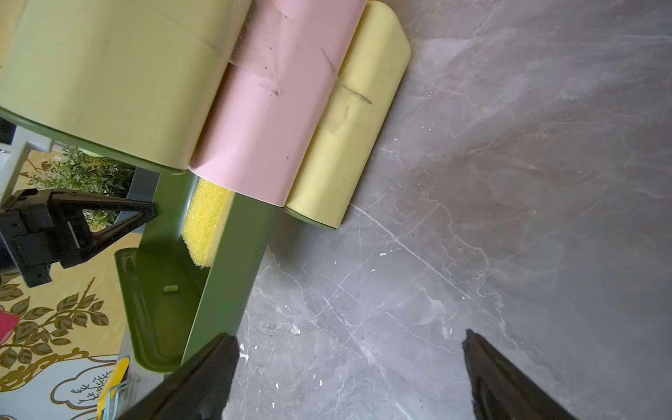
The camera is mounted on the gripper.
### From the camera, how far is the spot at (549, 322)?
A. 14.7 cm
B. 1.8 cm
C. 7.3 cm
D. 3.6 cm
A

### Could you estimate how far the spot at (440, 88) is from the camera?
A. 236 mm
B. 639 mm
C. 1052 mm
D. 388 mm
A

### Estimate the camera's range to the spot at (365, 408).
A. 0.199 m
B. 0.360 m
A

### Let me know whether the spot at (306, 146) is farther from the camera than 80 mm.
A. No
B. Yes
B

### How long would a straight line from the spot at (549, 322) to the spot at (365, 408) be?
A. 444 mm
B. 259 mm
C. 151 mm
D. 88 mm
C

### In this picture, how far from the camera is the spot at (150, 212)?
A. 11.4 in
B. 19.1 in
A

